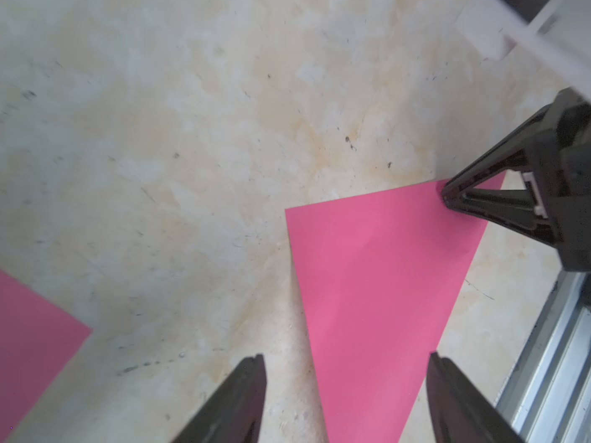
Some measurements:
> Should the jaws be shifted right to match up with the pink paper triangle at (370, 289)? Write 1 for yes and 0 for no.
1
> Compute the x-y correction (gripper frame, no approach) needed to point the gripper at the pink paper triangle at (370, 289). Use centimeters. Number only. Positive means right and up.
(2.5, -5.1)
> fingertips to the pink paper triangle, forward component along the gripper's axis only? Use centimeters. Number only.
8.8
